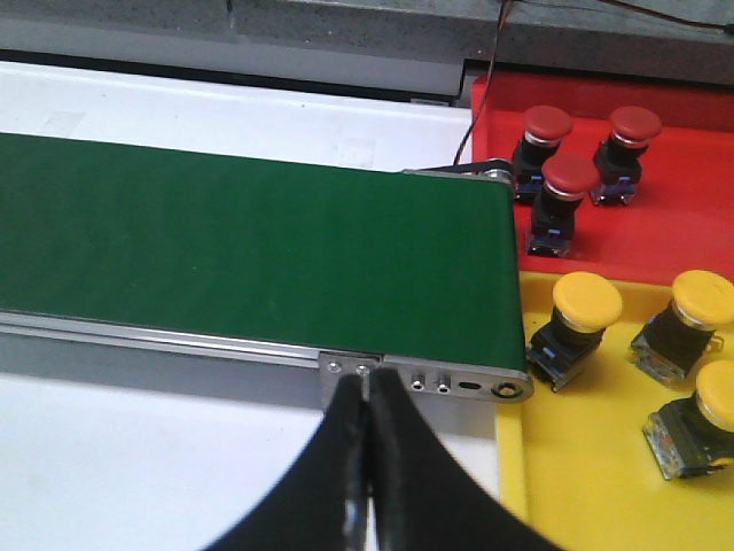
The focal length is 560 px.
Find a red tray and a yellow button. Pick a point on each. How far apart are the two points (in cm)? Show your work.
Red tray: pixel (677, 229), depth: about 46.0 cm
Yellow button: pixel (585, 297), depth: about 31.5 cm
Difference in the image plane: about 13.8 cm
Depth difference = 46.0 - 31.5 = 14.5 cm
Distance = sqrt(difference in the image plane^2 + depth difference^2) = sqrt(13.8^2 + 14.5^2) = 20.0 cm
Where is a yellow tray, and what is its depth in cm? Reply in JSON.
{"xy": [579, 473], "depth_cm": 32.8}
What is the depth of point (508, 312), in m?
0.316
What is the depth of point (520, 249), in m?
0.437
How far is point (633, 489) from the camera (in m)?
0.322
